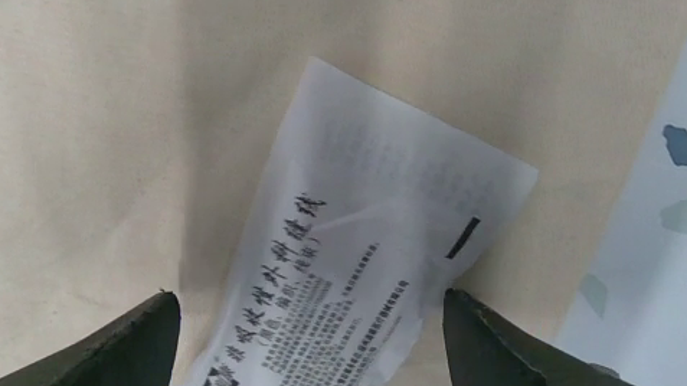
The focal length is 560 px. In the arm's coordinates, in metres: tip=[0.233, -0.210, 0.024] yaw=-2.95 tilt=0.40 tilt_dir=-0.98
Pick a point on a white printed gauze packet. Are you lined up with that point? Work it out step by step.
White printed gauze packet: at (356, 330)
Going straight down, the gripper lands at: (316, 284)
Offset right in the image ≈ 0.011 m
Offset up in the image ≈ -0.014 m
Image right, in the arm's axes = (cos(yaw), sin(yaw)) = (cos(-2.95), sin(-2.95)) = (-0.982, -0.190)
Image up, in the arm's axes = (-sin(yaw), cos(yaw)) = (0.190, -0.982)
Move = offset right × image right + offset up × image up = 0.011 × (-0.982, -0.190) + (-0.014) × (0.190, -0.982) = (-0.013, 0.012) m
Goal = tip + move = (0.233, -0.210) + (-0.013, 0.012) = (0.220, -0.198) m
Distance to move = √((-0.013)² + 0.012²) = 0.018 m
Lined up (within 0.02 m)? 0.018 < 0.02, so yes
